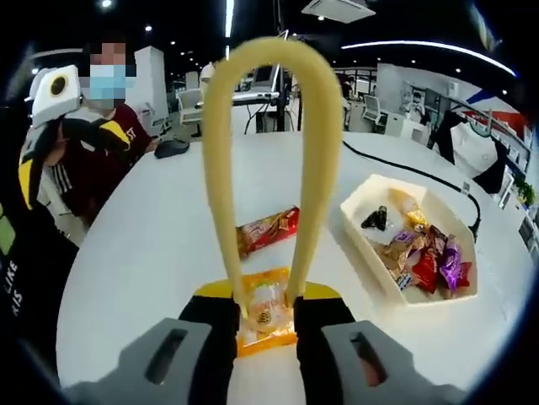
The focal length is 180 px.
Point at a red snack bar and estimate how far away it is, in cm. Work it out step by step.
Pixel: (267, 229)
Endpoints: (264, 218), (273, 242)
Span in the image = sqrt((273 - 264)**2 + (242 - 218)**2) = 26 px
Actual span ~ 2.6 cm
Distance from the camera = focal length * actual span / span in the image = 180 * 2.6 / 26 = 18.0 cm
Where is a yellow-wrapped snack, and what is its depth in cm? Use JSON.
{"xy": [264, 313], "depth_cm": 9.1}
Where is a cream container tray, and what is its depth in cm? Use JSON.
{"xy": [370, 256], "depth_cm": 12.5}
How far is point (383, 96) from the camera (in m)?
3.841
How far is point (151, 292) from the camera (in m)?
0.116
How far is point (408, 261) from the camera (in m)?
0.124
